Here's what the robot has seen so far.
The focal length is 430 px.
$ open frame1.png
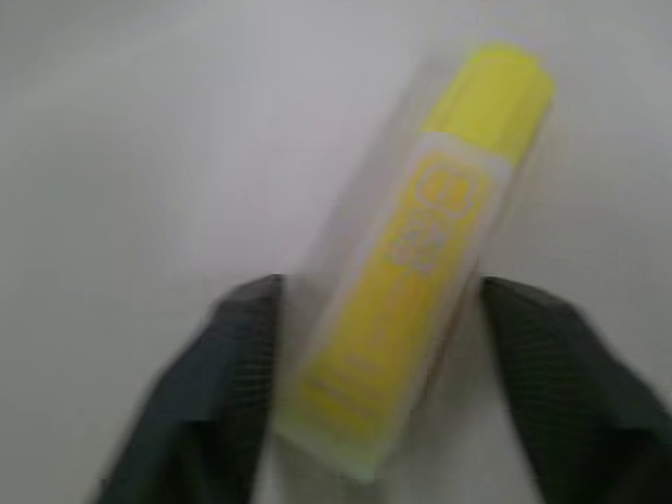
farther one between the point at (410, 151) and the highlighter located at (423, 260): The point at (410, 151)
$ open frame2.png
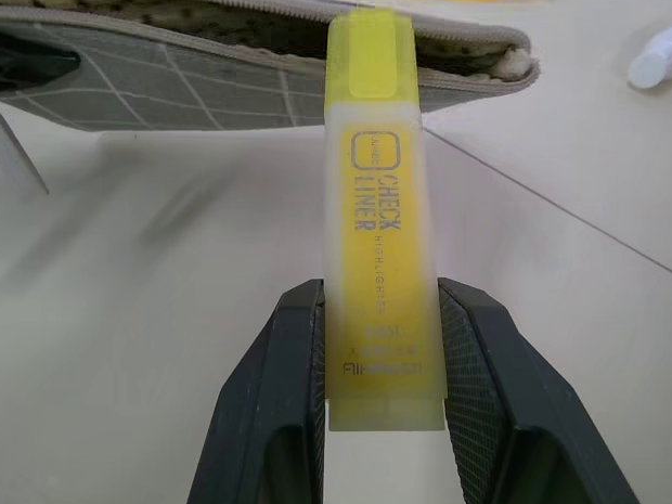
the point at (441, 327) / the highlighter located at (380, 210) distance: 2.8 centimetres
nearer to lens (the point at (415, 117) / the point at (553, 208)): The point at (415, 117)
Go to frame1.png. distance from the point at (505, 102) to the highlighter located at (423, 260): 4.7 centimetres
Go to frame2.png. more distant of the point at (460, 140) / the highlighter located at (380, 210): The point at (460, 140)
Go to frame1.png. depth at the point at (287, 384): 8.7 centimetres
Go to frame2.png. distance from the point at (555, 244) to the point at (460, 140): 9.2 centimetres
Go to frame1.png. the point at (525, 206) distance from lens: 10.9 centimetres
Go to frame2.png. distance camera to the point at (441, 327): 8.5 centimetres
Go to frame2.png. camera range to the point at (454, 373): 7.7 centimetres
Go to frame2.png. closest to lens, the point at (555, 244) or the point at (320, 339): The point at (320, 339)
